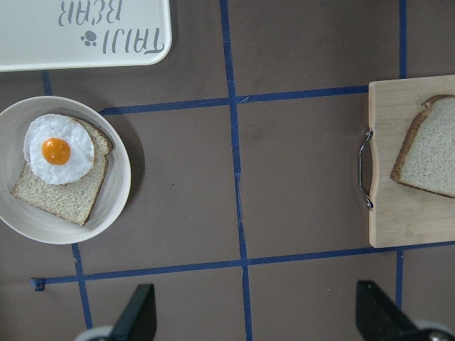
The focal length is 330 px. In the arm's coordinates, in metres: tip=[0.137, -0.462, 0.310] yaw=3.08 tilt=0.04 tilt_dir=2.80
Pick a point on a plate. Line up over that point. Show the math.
Plate: at (33, 223)
Going straight down, the gripper lands at: (230, 184)
Error right in the image ≈ -0.274 m
Error up in the image ≈ -0.045 m
Image right, in the arm's axes = (cos(yaw), sin(yaw)) = (cos(3.08), sin(3.08)) = (-0.998, 0.062)
Image up, in the arm's axes = (-sin(yaw), cos(yaw)) = (-0.062, -0.998)
Move = error right × image right + error up × image up = -0.274 × (-0.998, 0.062) + (-0.045) × (-0.062, -0.998) = (0.276, 0.028) m
Goal = tip + move = (0.137, -0.462) + (0.276, 0.028) = (0.413, -0.434) m
Length of the move = √(0.276² + 0.028²) = 0.277 m
Lined up before the move (within 0.02 m)? 0.277 ≥ 0.02, so no
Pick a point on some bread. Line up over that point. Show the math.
Bread: at (72, 200)
Going straight down, the gripper lands at: (230, 184)
Error right in the image ≈ -0.216 m
Error up in the image ≈ -0.013 m
Image right, in the arm's axes = (cos(yaw), sin(yaw)) = (cos(3.08), sin(3.08)) = (-0.998, 0.062)
Image up, in the arm's axes = (-sin(yaw), cos(yaw)) = (-0.062, -0.998)
Move = error right × image right + error up × image up = -0.216 × (-0.998, 0.062) + (-0.013) × (-0.062, -0.998) = (0.216, 0.000) m
Goal = tip + move = (0.137, -0.462) + (0.216, 0.000) = (0.353, -0.462) m
Length of the move = √(0.216² + 0.000²) = 0.216 m
Lined up before the move (within 0.02 m)? 0.216 ≥ 0.02, so no
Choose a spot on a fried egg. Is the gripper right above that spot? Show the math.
Fried egg: at (59, 150)
Going straight down, the gripper lands at: (230, 184)
Error right in the image ≈ -0.220 m
Error up in the image ≈ 0.056 m
Image right, in the arm's axes = (cos(yaw), sin(yaw)) = (cos(3.08), sin(3.08)) = (-0.998, 0.062)
Image up, in the arm's axes = (-sin(yaw), cos(yaw)) = (-0.062, -0.998)
Move = error right × image right + error up × image up = -0.220 × (-0.998, 0.062) + 0.056 × (-0.062, -0.998) = (0.216, -0.070) m
Goal = tip + move = (0.137, -0.462) + (0.216, -0.070) = (0.353, -0.532) m
Length of the move = √(0.216² + (-0.070)²) = 0.227 m
Lined up (within 0.02 m)? 0.227 ≥ 0.02, so no
